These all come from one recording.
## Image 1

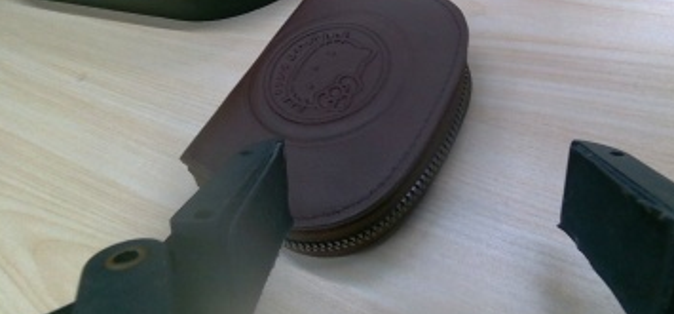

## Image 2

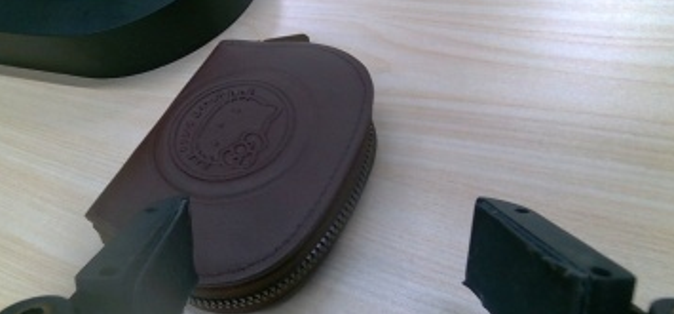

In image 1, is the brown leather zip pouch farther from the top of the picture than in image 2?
No.

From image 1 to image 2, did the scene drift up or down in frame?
Down.

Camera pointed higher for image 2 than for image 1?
Yes.

